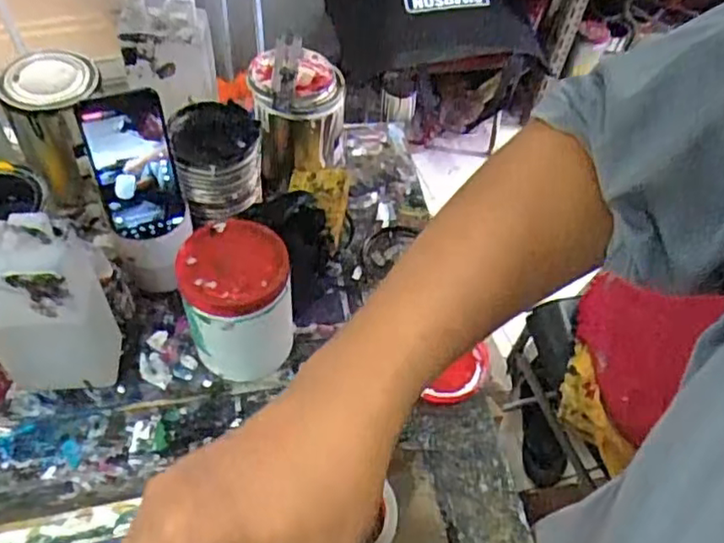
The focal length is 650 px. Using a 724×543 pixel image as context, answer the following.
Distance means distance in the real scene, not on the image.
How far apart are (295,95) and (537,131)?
0.44 meters

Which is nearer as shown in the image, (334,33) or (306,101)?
(306,101)

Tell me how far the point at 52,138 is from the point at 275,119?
9.68 inches

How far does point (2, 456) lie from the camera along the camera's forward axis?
625mm

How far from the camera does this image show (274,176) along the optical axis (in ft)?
2.83

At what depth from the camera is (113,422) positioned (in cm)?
65.3

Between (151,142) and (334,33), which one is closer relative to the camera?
(151,142)

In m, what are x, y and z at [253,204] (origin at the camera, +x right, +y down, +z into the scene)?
(-0.126, -0.078, 0.756)

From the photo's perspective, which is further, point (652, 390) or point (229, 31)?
point (229, 31)

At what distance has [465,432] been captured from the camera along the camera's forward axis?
672 millimetres

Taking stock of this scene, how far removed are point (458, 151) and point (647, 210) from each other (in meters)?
1.89

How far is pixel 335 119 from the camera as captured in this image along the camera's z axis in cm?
79.8

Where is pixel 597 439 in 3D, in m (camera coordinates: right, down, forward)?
(0.323, 0.232, 0.894)

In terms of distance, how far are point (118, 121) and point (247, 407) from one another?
1.016 feet

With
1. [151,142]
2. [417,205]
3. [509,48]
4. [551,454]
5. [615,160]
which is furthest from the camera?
[509,48]

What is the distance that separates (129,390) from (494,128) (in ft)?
5.85

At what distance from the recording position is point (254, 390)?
674 millimetres

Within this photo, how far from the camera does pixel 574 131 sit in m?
0.35

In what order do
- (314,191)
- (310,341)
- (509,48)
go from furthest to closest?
1. (509,48)
2. (314,191)
3. (310,341)

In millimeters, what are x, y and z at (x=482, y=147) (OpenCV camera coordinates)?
(417, -432, 2252)

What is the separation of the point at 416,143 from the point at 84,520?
1.77 meters

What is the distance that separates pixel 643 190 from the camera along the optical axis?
312mm

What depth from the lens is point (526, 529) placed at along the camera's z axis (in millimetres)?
623
